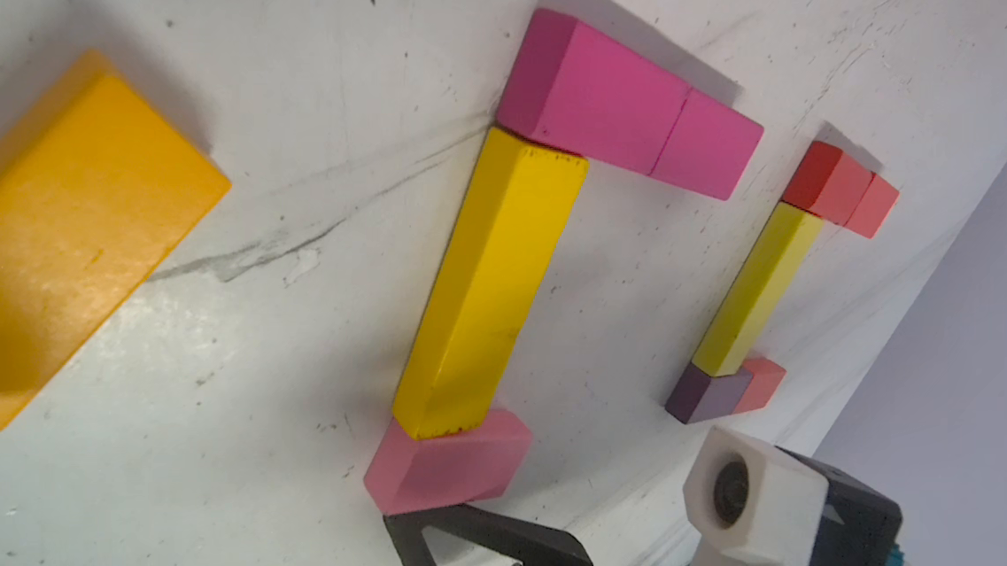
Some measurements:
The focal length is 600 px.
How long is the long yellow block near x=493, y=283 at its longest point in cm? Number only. 9.0
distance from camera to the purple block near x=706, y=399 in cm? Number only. 31.8
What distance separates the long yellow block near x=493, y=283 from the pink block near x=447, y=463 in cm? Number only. 6.4
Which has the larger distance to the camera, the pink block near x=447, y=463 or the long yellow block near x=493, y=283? pink block
